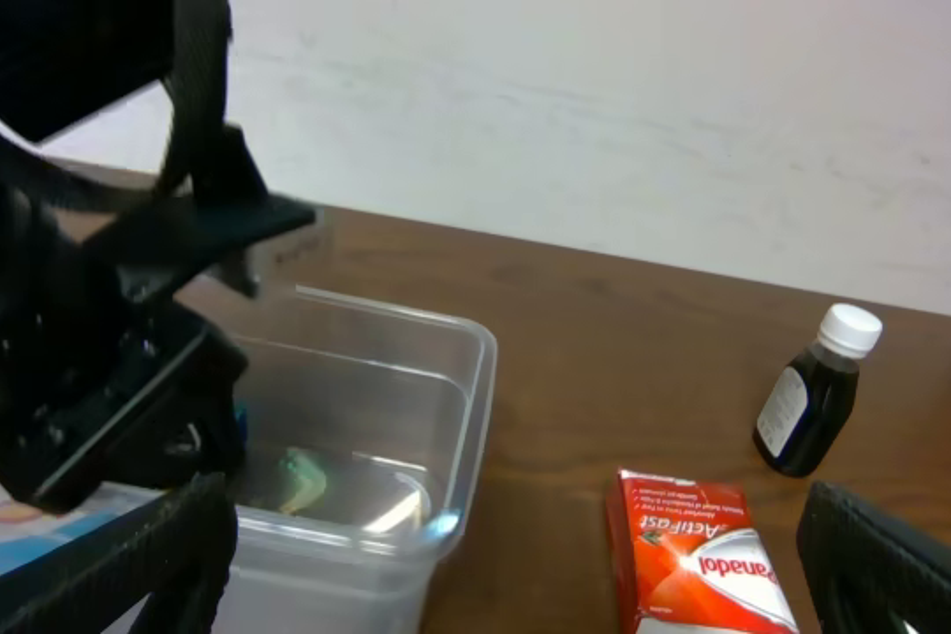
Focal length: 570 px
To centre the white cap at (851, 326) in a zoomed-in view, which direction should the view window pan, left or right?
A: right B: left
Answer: A
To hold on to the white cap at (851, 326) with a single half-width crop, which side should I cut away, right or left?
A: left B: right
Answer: A
